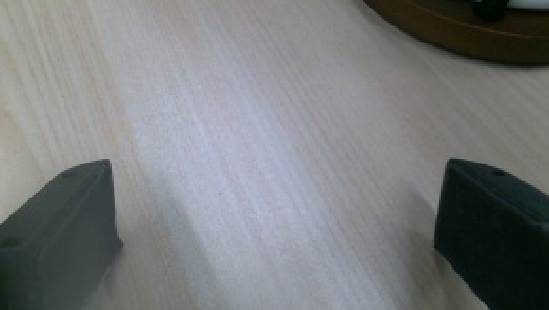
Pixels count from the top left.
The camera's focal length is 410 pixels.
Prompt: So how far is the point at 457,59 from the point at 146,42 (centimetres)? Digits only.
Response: 10.0

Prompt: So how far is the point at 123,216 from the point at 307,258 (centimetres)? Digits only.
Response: 4.7

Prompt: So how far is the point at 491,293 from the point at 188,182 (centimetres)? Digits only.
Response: 7.2

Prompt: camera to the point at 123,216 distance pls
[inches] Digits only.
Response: 4.0

